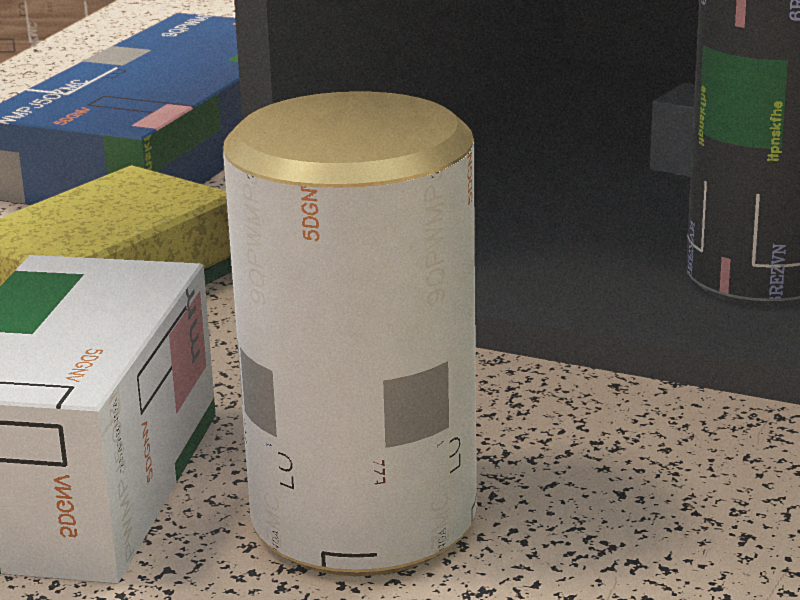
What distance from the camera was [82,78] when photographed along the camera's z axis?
77.4cm

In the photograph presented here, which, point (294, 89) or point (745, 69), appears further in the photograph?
point (294, 89)

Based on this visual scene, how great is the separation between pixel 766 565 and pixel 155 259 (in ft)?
0.86

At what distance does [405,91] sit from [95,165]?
0.444 ft

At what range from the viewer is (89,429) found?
44.6cm

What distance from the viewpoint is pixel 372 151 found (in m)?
0.42

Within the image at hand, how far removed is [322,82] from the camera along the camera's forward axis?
623 millimetres

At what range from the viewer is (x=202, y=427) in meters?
0.54

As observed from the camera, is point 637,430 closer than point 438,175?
No

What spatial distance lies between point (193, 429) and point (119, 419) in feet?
0.23

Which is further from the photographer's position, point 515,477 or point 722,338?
point 722,338

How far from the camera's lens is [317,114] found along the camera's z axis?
452 mm

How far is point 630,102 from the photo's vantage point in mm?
800

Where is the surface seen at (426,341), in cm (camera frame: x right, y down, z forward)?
(0.7, 1.1, 44.0)

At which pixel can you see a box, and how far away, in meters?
(126, 111), 0.728 meters

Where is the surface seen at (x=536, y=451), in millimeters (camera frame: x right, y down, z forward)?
(43, 48, 528)

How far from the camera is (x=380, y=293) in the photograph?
428 millimetres

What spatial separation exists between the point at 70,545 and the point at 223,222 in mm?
211
